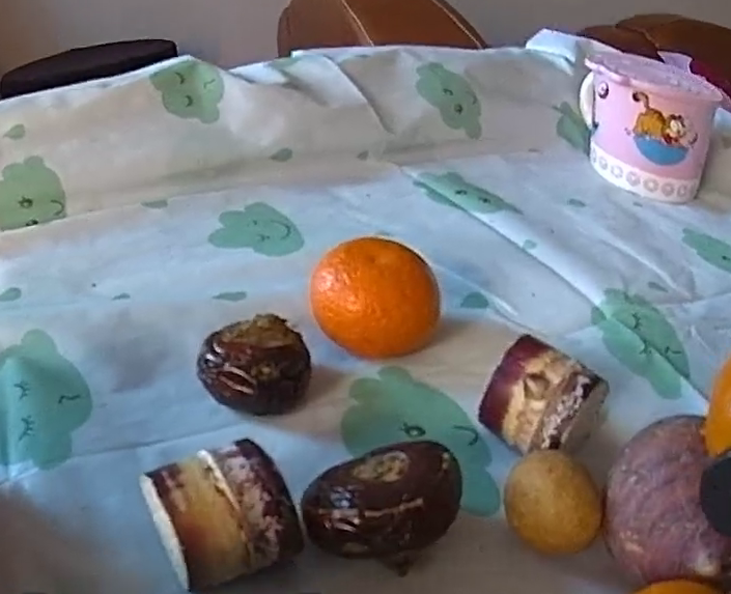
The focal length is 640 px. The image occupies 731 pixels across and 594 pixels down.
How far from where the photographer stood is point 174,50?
1.926 meters

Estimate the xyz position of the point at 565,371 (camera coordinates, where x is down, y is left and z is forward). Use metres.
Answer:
(0.018, -0.059, 0.178)

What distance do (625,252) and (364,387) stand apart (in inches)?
7.54

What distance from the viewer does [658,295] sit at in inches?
11.27

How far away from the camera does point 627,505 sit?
14.3 centimetres

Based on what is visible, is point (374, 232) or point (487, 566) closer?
point (487, 566)

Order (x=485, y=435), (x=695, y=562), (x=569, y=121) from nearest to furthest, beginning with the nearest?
1. (x=695, y=562)
2. (x=485, y=435)
3. (x=569, y=121)

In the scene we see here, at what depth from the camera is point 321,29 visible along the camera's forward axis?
153.2 cm

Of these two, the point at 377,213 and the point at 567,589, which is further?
the point at 377,213

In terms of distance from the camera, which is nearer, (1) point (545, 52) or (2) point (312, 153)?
(2) point (312, 153)

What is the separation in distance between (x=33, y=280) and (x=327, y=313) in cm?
14.6

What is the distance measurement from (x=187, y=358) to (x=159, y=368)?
0.011 meters

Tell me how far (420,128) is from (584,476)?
11.82 inches

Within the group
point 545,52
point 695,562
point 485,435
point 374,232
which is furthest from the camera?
point 545,52

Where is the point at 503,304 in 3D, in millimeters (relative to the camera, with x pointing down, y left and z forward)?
(1, -58, 264)

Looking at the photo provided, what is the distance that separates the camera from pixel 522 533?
0.156 metres

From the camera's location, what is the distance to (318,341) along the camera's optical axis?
0.761 feet

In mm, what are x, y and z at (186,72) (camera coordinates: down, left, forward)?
(-149, 104, 383)

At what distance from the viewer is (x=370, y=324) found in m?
0.215

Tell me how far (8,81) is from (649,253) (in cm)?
199.5

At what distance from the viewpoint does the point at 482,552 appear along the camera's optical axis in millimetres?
158

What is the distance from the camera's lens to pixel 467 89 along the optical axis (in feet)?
1.440

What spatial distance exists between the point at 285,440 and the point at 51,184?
0.224m
